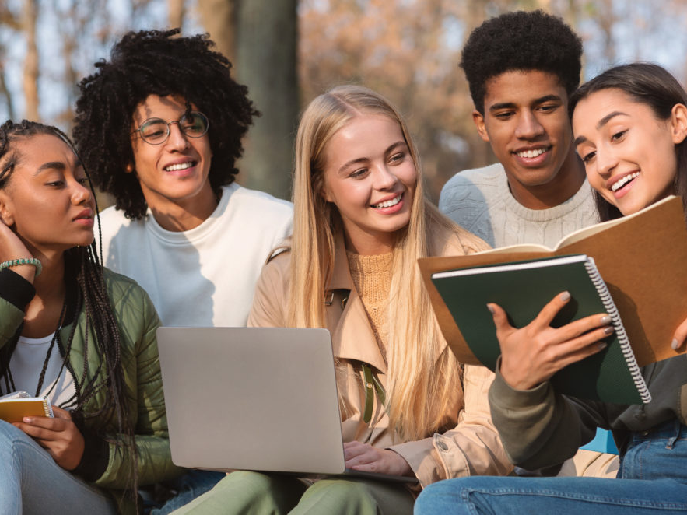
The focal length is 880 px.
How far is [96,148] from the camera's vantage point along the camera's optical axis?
402 cm

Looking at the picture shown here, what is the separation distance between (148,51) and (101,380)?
1622 millimetres

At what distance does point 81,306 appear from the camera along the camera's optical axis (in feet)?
10.7

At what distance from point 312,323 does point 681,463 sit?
1.27 m

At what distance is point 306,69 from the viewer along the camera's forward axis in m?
27.5

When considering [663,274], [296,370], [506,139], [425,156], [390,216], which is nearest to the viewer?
[663,274]

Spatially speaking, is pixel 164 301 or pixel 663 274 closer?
pixel 663 274

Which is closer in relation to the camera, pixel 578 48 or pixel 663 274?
pixel 663 274

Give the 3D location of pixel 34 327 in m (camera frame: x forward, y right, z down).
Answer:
(3.22, -1.13, 0.26)

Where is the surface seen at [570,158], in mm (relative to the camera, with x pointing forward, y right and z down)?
(3690, 960, -419)

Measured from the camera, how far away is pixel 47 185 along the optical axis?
10.5 feet

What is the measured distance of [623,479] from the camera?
2.16m

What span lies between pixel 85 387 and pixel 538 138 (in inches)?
79.6

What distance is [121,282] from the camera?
11.0 feet

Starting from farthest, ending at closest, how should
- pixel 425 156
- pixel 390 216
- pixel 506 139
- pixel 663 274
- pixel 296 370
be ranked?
pixel 425 156, pixel 506 139, pixel 390 216, pixel 296 370, pixel 663 274

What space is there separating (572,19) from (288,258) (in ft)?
41.0

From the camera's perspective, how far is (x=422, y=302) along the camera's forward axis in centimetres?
293

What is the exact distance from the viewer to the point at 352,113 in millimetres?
3041

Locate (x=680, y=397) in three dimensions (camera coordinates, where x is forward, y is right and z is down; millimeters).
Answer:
(2198, 850, 354)

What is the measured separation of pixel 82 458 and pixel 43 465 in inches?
8.3

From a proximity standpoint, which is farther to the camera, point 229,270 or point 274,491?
point 229,270

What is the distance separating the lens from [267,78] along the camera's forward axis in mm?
7011

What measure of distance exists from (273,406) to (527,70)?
6.69 feet
